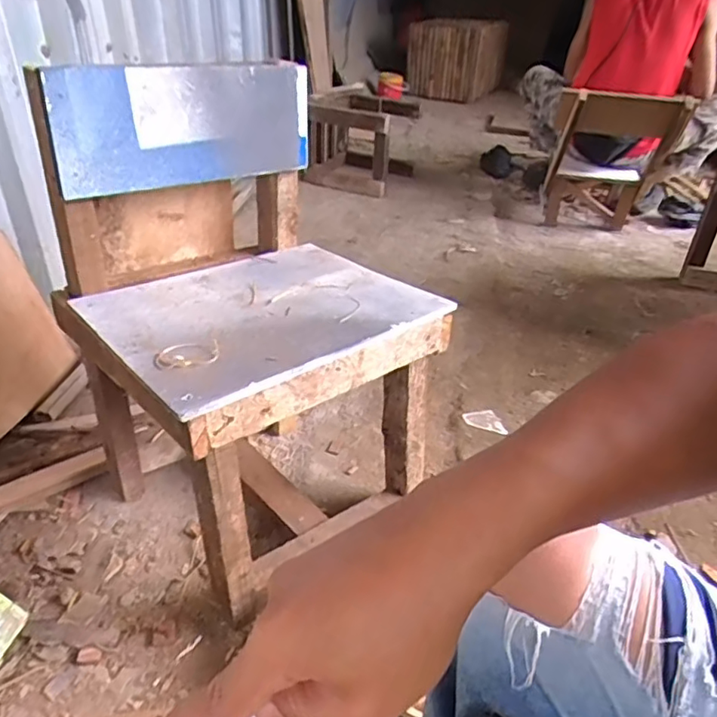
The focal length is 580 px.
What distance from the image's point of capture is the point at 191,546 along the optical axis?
0.929 m

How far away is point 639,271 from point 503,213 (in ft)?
1.720

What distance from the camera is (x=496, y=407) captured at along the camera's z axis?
1.256 m

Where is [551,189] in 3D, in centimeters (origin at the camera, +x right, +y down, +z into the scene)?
(72.9, -63.8, 220.4)

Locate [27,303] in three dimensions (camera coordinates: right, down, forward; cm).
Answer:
(-67.9, -11.2, 119.6)

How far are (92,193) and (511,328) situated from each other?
3.544ft

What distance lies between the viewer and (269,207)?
37.38 inches

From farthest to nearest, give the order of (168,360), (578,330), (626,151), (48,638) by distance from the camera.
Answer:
(626,151) > (578,330) > (48,638) > (168,360)

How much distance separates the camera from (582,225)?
90.27 inches

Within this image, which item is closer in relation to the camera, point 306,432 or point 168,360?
point 168,360

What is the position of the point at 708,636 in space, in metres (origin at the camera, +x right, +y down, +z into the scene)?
(0.213, 0.169, 0.355)

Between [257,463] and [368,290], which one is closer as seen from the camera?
[368,290]

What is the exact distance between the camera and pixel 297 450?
44.20 inches

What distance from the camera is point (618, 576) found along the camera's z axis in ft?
1.227

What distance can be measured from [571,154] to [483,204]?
13.57 inches

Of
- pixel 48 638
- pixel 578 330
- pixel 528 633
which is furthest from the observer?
pixel 578 330

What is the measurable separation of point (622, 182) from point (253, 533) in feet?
6.713

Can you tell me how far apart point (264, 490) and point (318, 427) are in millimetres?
244

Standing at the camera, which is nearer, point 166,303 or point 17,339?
point 166,303

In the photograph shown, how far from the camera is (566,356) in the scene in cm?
141.3

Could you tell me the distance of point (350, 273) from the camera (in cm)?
89.7

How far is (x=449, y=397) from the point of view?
1273 millimetres

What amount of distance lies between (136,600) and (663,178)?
2.561 meters
